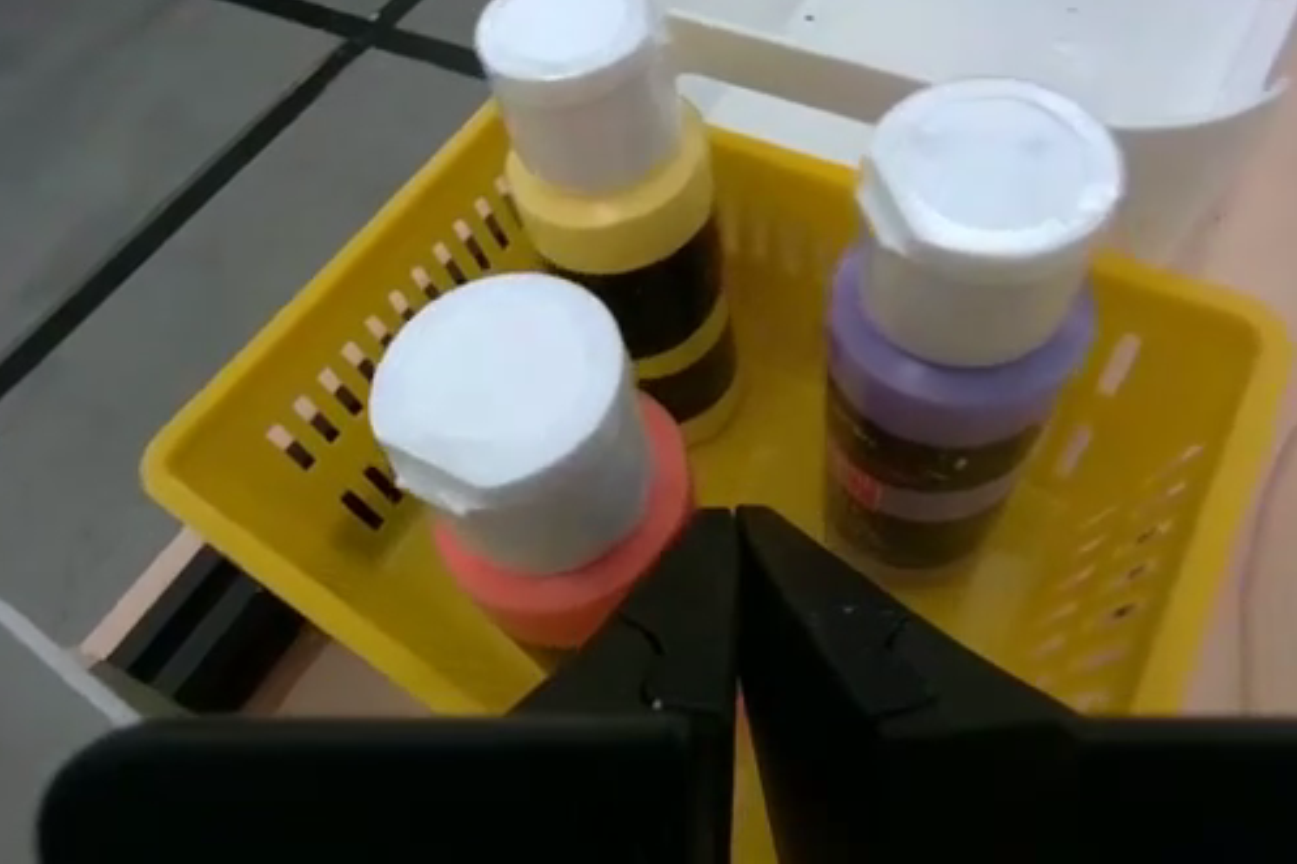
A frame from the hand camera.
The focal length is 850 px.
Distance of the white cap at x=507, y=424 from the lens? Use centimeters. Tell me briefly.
The z-distance from the camera to the white cap at x=507, y=424 is 8.1 cm.
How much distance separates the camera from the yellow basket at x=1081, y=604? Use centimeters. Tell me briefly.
The depth of the yellow basket at x=1081, y=604 is 14.6 cm.
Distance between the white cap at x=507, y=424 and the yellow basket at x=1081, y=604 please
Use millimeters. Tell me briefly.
distance from the white cap at x=507, y=424 to the yellow basket at x=1081, y=604 is roughly 114 mm
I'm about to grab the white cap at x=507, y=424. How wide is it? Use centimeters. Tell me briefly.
The physical width of the white cap at x=507, y=424 comes out to 2.6 cm.
